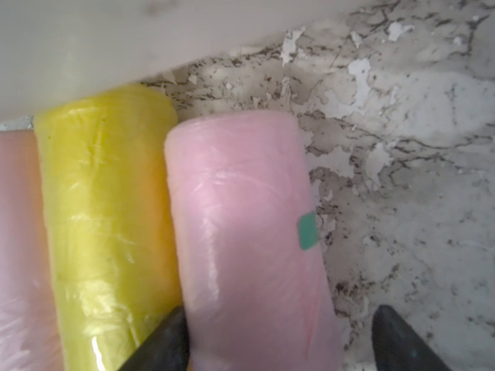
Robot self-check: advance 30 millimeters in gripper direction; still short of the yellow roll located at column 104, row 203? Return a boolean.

False

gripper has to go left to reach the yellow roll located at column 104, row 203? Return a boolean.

True

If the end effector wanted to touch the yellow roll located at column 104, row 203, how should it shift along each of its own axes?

2.3 inches left, then 1.5 inches up, then 0.6 inches forward.

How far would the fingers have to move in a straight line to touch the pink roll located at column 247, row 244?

1.5 inches.

